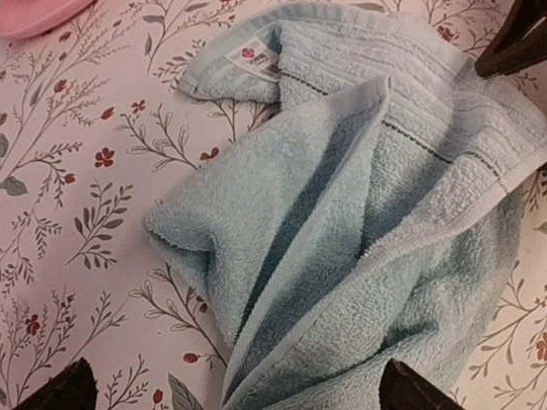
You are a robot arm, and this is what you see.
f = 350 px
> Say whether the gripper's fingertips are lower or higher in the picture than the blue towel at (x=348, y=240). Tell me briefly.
In the picture, the gripper's fingertips appear lower than the blue towel at (x=348, y=240).
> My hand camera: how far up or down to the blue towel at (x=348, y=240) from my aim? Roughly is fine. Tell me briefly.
About 7 millimeters up.
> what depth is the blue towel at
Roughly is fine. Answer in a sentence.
That's 158 millimeters.
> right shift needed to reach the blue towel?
yes
